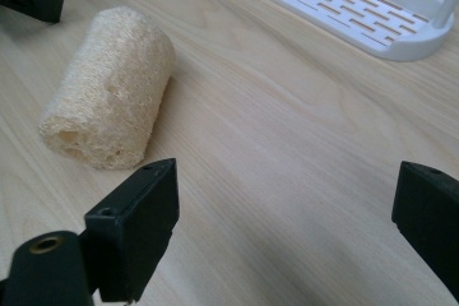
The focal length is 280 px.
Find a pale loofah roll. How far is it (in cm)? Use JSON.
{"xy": [98, 117], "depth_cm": 12.6}
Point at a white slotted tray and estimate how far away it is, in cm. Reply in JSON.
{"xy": [398, 31], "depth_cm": 20.3}
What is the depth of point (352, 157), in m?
0.155
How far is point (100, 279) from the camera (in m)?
0.064
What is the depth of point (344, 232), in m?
0.134
